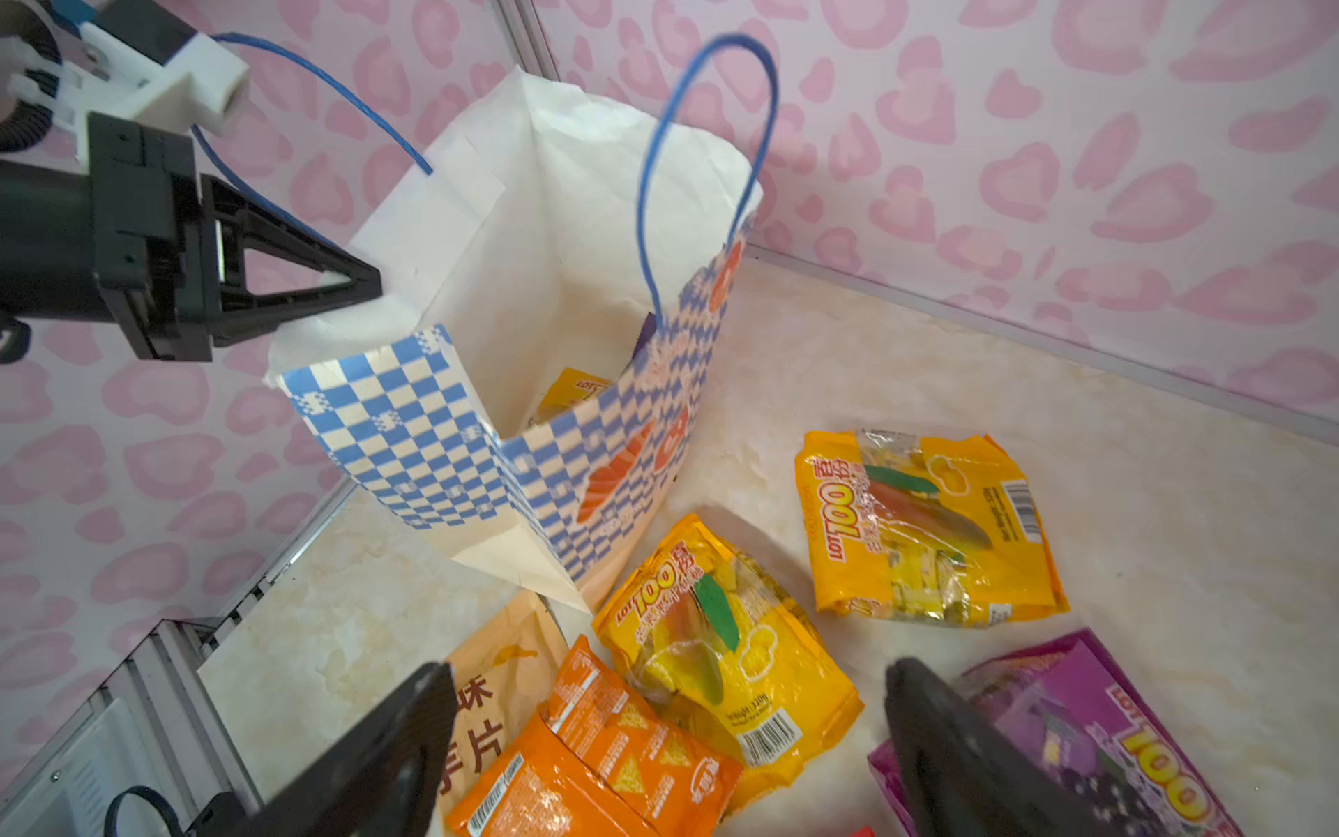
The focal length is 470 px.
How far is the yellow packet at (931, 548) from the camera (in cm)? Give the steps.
True size ≈ 13.0 cm
Endpoints: (928, 621), (937, 438)
Apparent size = √((937 - 928)² + (621 - 438)²) = 183 px
Distance = focal length × true size / apparent size = 470 × 13.0 / 183 = 33.4 cm
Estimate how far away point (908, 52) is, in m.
0.37
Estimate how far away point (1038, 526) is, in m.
0.33
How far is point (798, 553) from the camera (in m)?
0.41
